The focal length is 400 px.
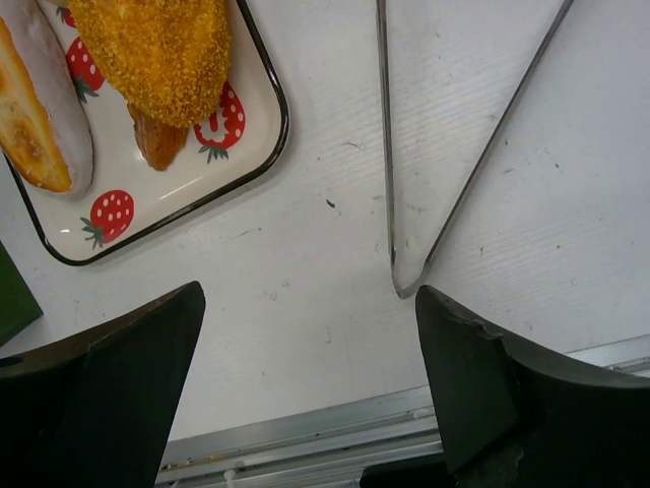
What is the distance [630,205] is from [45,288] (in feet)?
1.62

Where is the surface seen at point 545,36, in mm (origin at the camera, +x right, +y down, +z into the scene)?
(138, -133, 245)

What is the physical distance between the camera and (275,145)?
28.7 centimetres

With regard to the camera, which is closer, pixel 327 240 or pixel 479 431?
pixel 479 431

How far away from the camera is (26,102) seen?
312 mm

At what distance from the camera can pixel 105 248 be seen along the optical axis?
0.36m

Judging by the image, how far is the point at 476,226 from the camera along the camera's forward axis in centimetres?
27.2

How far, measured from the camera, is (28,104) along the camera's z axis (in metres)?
0.31

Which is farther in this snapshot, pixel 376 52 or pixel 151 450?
pixel 376 52

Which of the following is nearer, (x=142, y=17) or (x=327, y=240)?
(x=142, y=17)

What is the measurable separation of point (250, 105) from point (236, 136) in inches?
1.03

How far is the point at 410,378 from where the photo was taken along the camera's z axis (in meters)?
0.30

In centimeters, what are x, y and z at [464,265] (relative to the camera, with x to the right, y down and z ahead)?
(9.8, 1.1, 27.9)

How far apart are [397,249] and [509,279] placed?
7.8cm

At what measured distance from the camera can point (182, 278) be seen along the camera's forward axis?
0.34 meters

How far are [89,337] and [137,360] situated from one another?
1.3 centimetres

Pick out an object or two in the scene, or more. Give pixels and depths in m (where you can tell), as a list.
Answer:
- V-shaped wire [387,153]
- strawberry-printed tray [167,189]: 0.333 m

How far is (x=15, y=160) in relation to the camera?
0.32 metres
